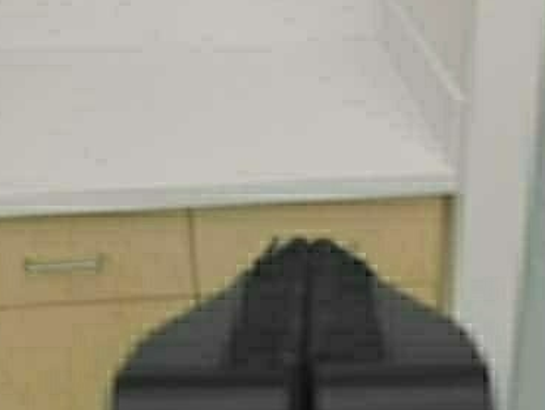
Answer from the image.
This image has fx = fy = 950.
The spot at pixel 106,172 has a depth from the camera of 120.4 centimetres.
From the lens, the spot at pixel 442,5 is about 120.0 centimetres away.
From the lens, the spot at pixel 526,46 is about 107.9 centimetres away.
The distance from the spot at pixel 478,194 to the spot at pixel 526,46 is 19.6 centimetres.
